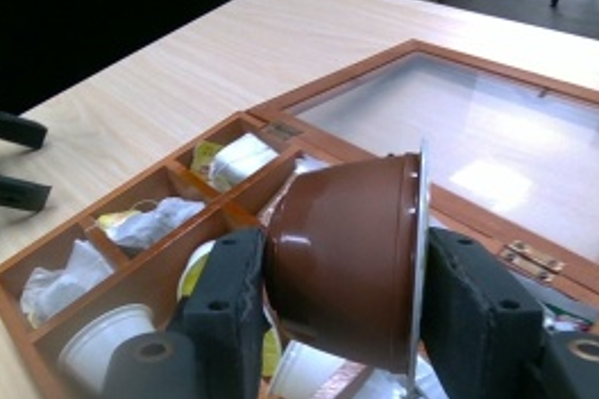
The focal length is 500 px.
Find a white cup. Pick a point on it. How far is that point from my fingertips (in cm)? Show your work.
Where the fingertips would meet: pixel (339, 266), depth: about 11.2 cm
White cup: pixel (119, 323), depth: about 24.5 cm
Ahead = object depth - fingertip depth = 24.5 - 11.2 = 13.3 cm
Right of the fingertips: about -9.9 cm
Down from the fingertips: about 3.6 cm
Total distance = sqrt(ahead^2 + right^2 + down^2) = sqrt(13.3^2 + (-9.9)^2 + 3.6^2) = 17.0 cm
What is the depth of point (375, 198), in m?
0.092
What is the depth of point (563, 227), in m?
0.270
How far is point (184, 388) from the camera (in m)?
0.061
